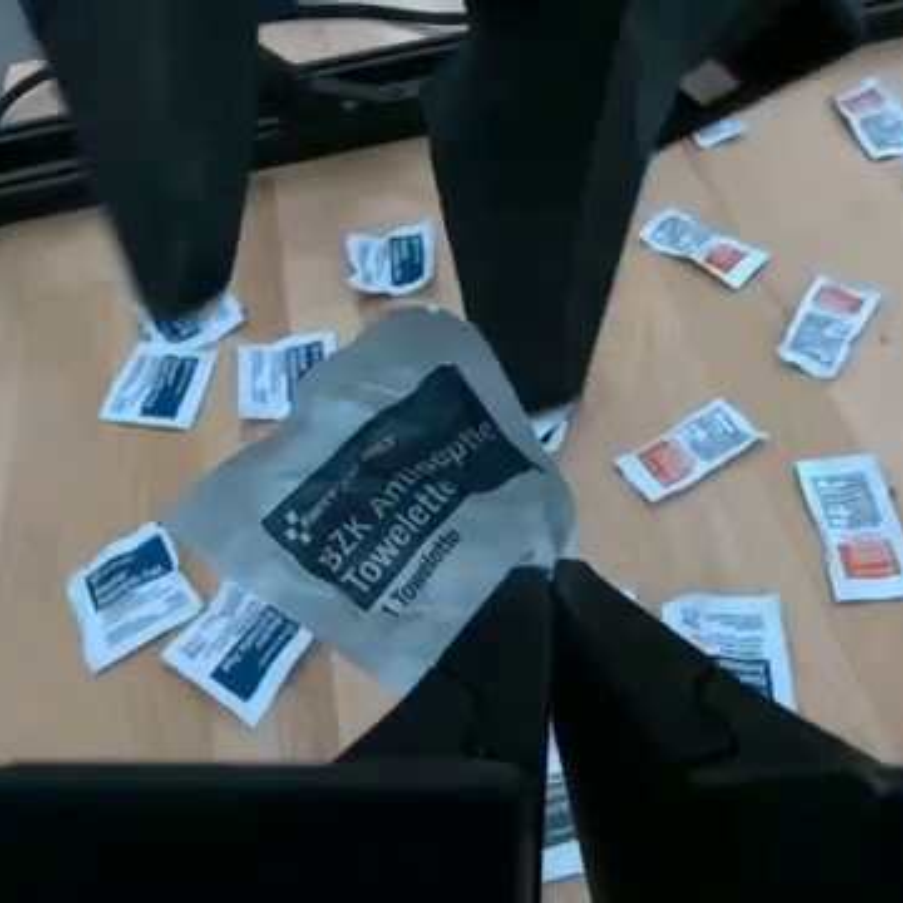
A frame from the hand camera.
Keeping the flat grey foil towelette packet where it is, which way must the scattered white packets be moved to reach it, right or left? right
Is a gripper opening of 0.1 m wide enough to fit around the scattered white packets? Return a boolean. True
camera-relative depth of the scattered white packets versus the flat grey foil towelette packet: closer or farther? farther
